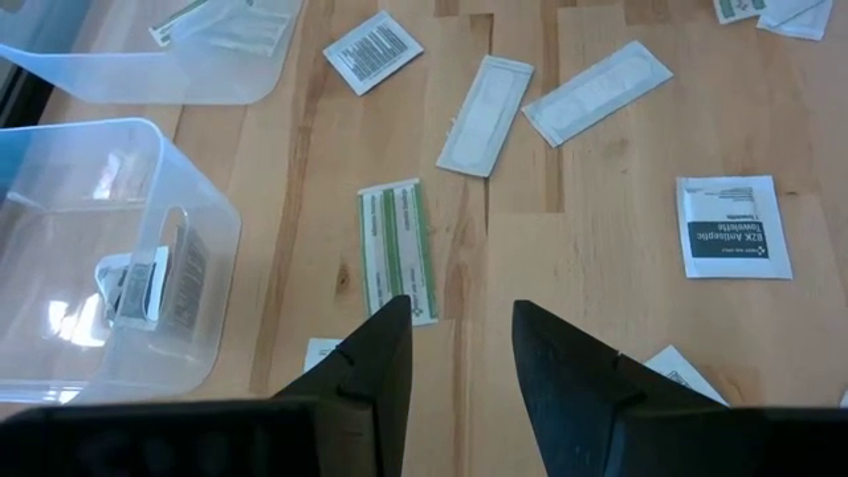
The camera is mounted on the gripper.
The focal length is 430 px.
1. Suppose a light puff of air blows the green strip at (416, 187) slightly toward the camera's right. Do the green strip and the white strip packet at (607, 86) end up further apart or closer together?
closer together
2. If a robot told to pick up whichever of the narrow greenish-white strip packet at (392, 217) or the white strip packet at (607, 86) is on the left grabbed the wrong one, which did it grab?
the white strip packet
